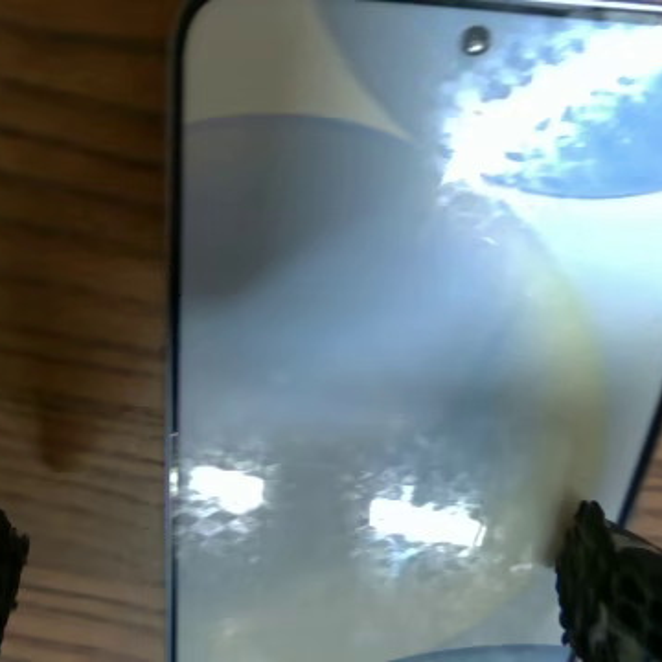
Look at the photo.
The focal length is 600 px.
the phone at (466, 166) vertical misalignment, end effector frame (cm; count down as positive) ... -5.7
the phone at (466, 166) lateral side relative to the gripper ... right
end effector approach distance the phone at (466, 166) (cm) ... 0.9
